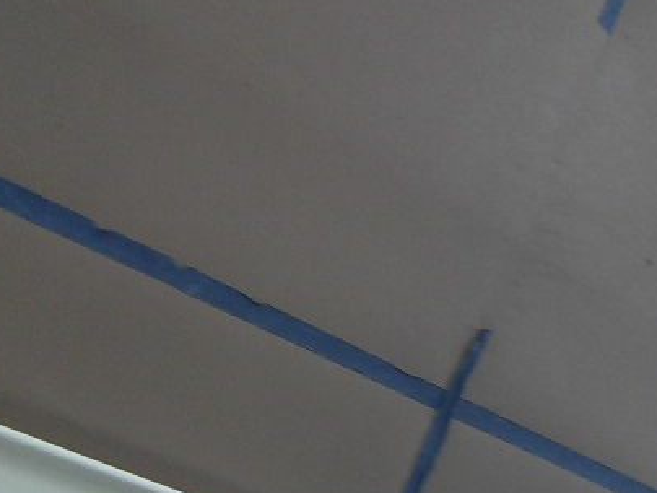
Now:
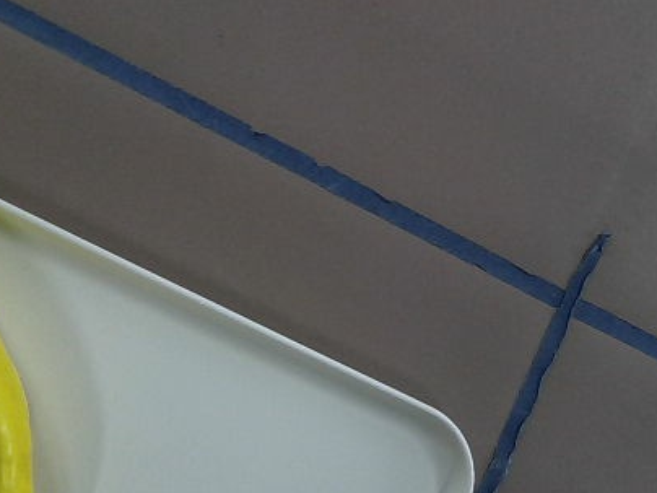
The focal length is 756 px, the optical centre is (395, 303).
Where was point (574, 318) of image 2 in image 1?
[454, 418]
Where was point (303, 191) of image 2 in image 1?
[157, 295]
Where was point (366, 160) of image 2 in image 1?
[232, 257]
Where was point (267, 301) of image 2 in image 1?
[115, 426]
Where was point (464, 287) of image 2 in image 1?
[341, 394]
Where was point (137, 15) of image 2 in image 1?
out of view
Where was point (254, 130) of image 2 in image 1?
[98, 226]
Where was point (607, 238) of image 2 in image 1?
[487, 333]
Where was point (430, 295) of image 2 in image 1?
[304, 405]
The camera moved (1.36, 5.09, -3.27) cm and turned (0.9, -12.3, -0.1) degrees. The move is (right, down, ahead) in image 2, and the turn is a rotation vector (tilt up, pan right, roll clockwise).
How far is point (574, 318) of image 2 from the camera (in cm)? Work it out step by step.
Same point in image 1: (454, 418)
Lens distortion: small
Corrected for the turn = (454, 418) rotated by (-0.9, 12.3, 0.1) degrees = (623, 435)
Shift in y = 435 - 318 = 117 px
Pixels from centre = 435 - 303 = 132 px
Depth = (focal length * move down - pixels from centre * move ahead) / shift = (756 * 5.09 - 132 * (-3.27)) / 117 = (3848.04 - (-431.64)) / 117 = 4279.68 / 117 = 36.6 cm
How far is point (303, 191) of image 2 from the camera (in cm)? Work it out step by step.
Same point in image 1: (157, 295)
Lens distortion: small
Corrected for the turn = (157, 295) rotated by (-0.9, 12.3, 0.1) degrees = (327, 307)
Shift in y = 307 - 191 = 116 px
Pixels from centre = 307 - 303 = 4 px
Depth = (focal length * move down - pixels from centre * move ahead) / shift = (756 * 5.09 - 4 * (-3.27)) / 116 = (3848.04 - (-13.08)) / 116 = 3861.12 / 116 = 33.3 cm
